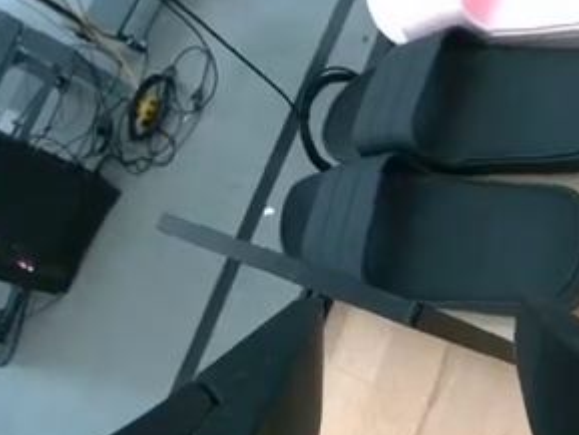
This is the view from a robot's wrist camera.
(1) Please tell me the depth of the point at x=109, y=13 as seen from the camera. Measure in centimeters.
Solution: 276.9
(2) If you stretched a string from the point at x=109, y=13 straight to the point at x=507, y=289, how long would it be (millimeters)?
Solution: 2710
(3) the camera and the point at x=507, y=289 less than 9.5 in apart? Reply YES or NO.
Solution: NO.
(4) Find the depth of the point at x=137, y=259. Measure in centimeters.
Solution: 226.9
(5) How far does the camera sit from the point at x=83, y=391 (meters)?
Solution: 2.222
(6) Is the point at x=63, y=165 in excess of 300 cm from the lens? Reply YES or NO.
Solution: NO.
